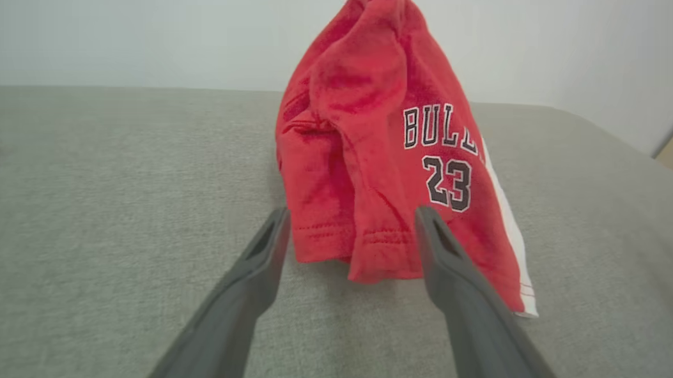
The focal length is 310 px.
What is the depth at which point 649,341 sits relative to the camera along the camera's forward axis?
0.569ft

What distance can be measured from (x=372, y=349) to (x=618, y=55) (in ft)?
3.258

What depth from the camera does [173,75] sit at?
50.1 centimetres

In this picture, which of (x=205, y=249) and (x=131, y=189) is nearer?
(x=205, y=249)

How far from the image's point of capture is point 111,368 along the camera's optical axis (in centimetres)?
12.3

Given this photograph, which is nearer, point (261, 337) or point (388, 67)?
point (261, 337)

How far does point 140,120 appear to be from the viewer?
272mm

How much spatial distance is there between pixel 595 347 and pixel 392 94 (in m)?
0.192

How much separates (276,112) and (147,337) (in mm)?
243

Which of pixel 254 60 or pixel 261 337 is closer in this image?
pixel 261 337

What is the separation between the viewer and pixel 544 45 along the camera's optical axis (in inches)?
25.89

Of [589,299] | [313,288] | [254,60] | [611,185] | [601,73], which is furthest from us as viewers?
[601,73]

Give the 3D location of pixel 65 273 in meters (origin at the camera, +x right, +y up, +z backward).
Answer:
(-0.132, -0.041, -0.149)

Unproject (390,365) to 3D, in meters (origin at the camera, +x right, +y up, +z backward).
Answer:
(0.026, -0.085, -0.141)

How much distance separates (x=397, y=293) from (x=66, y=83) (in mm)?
565

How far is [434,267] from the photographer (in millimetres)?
82

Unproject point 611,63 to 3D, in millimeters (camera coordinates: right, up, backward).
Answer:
(695, 319, -740)

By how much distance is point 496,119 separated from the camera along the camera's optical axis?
1.396ft

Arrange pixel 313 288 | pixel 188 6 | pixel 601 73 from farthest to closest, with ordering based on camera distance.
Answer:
1. pixel 601 73
2. pixel 188 6
3. pixel 313 288

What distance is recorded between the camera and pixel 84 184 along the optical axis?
197 millimetres

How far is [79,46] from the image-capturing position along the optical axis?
1.458ft

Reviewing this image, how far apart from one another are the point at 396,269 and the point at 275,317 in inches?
2.55

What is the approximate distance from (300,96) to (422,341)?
150 millimetres
